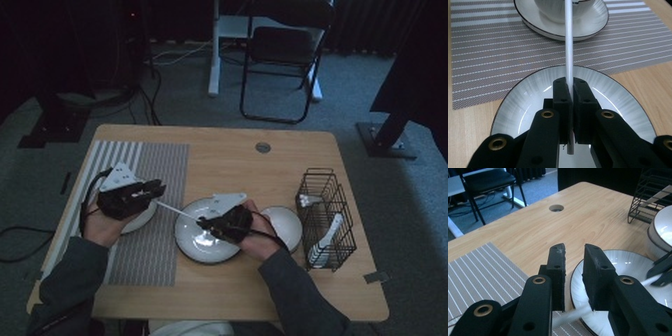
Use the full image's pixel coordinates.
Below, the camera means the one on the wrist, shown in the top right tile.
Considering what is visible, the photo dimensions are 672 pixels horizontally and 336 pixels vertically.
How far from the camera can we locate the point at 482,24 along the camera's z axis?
0.856 feet

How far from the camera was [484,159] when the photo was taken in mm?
46

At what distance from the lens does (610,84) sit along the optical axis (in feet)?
0.669

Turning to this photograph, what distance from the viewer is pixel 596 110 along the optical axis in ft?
0.238

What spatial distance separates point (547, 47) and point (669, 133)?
0.228 m

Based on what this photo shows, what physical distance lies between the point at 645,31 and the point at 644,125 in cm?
24.5

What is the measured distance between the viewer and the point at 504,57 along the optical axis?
0.235 m

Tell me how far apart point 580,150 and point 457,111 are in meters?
0.156

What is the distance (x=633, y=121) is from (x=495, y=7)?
1.011 ft

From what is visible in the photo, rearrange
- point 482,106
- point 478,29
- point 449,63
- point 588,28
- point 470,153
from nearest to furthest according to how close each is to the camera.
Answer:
point 470,153, point 482,106, point 449,63, point 478,29, point 588,28

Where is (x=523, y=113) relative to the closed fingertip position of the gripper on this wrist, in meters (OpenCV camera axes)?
(-0.048, 0.029, 0.067)

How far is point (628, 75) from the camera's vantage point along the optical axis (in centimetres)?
26.6

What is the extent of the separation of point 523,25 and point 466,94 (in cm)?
15.8

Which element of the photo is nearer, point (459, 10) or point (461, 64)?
point (461, 64)

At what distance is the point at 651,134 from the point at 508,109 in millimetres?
163

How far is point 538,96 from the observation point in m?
0.193

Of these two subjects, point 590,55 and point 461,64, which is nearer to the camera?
point 461,64

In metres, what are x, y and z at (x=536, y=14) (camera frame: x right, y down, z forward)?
(-0.045, -0.133, 0.288)

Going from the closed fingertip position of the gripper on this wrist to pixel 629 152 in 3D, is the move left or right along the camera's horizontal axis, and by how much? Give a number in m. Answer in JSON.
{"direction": "right", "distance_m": 0.017}

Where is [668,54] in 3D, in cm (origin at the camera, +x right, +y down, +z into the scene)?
(21.9, -6.0, 31.7)

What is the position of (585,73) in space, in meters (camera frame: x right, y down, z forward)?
(0.034, -0.014, 0.205)

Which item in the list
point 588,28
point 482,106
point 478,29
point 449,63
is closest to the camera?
point 482,106

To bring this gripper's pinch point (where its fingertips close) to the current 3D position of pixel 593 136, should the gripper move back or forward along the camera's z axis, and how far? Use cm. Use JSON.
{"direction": "back", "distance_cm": 3.7}

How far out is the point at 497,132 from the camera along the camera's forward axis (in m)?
0.148

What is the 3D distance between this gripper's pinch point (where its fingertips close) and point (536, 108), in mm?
86

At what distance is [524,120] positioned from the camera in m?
0.178

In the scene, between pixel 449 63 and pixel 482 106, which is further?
pixel 449 63
